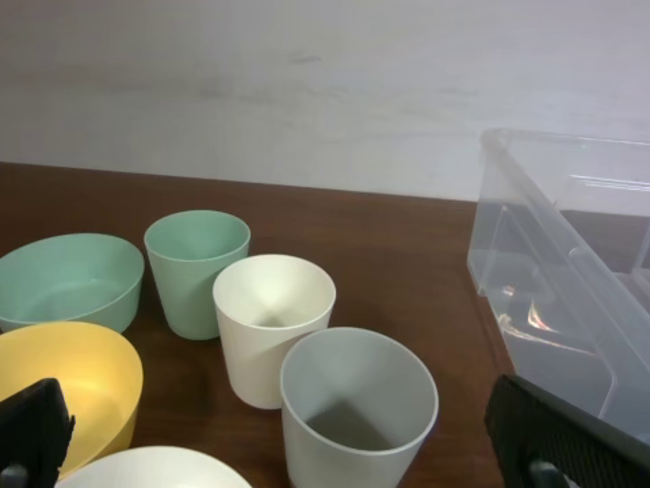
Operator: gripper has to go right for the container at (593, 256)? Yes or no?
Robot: yes
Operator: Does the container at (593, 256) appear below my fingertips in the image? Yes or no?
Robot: No.
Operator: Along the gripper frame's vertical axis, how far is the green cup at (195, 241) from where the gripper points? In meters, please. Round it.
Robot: The gripper should go 0.09 m down.
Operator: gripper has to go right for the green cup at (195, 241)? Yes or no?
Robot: no
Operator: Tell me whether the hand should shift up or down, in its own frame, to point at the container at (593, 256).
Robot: You'd move down.
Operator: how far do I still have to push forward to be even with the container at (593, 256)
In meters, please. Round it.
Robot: Roughly 0.12 m ahead of the tips.
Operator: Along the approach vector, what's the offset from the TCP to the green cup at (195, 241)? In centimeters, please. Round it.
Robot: Roughly 26 cm.
